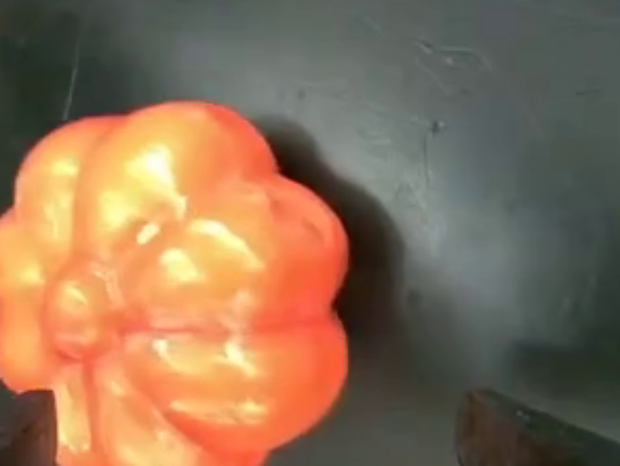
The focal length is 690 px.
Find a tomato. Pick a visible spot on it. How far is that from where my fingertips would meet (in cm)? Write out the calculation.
Where the fingertips would meet: at (277, 424), depth ~ 10.9 cm
Tomato: at (163, 254), depth ~ 13.1 cm
Ahead = object depth - fingertip depth = 13.1 - 10.9 = 2.2 cm
Right of the fingertips ~ -2.0 cm
Down from the fingertips ~ -2.9 cm
Total distance = sqrt(ahead**2 + right**2 + down**2) = sqrt(2.2**2 + (-2.0)**2 + (-2.9)**2) = 4.2 cm
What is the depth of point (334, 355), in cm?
13.4
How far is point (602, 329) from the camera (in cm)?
14.8
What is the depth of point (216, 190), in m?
0.131
